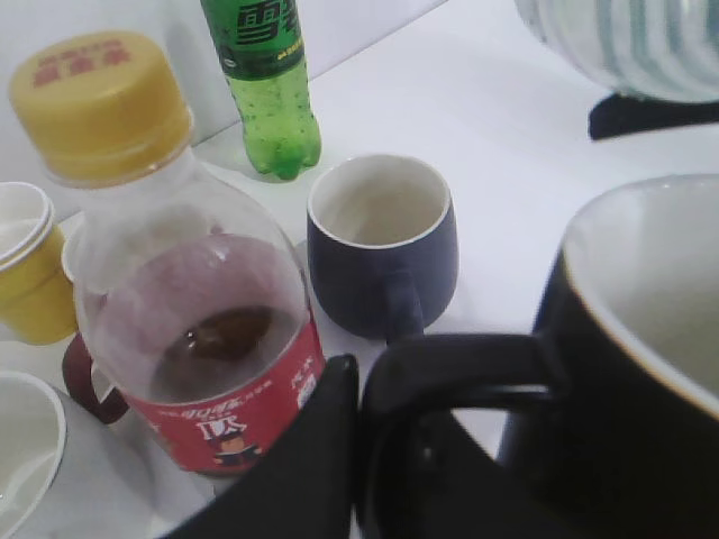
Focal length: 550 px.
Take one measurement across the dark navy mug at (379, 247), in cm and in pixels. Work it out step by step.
Real size ≈ 7.9 cm
Edges: (307, 252), (457, 242)
Size in the image = √((457 - 307)² + (252 - 242)²) = 150 px
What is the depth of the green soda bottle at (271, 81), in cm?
39.5
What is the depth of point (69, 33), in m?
0.385
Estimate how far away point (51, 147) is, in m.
0.107
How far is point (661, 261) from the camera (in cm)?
11.9
